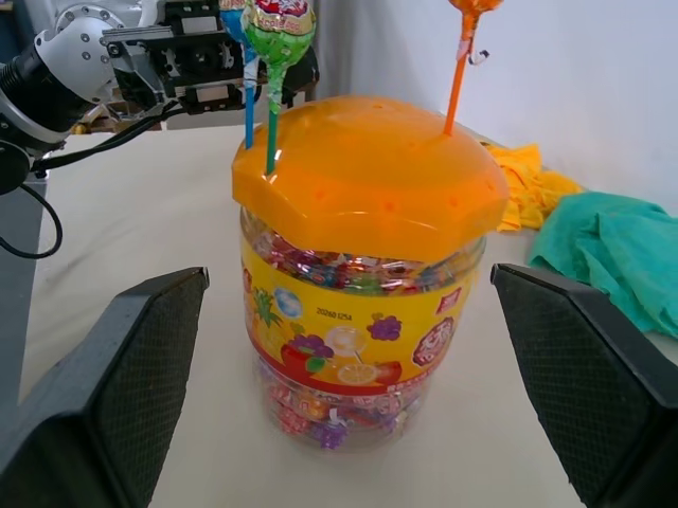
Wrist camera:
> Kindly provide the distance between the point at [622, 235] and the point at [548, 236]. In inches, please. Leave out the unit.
3
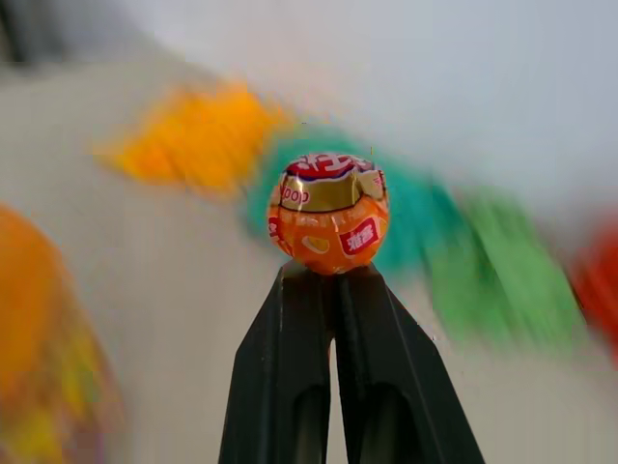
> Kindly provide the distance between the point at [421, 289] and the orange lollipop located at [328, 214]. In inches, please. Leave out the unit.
15
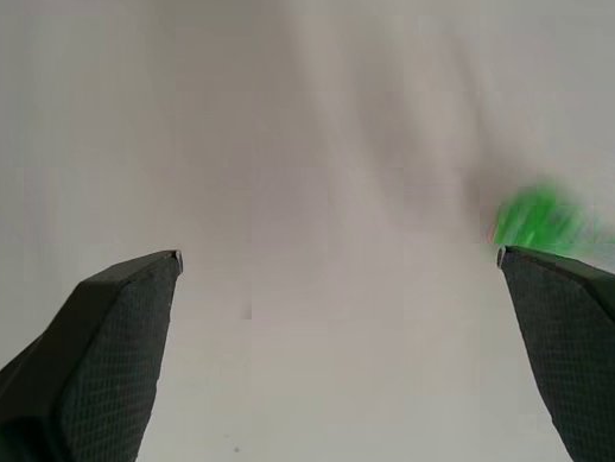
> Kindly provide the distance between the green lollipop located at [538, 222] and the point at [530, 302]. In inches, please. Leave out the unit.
3
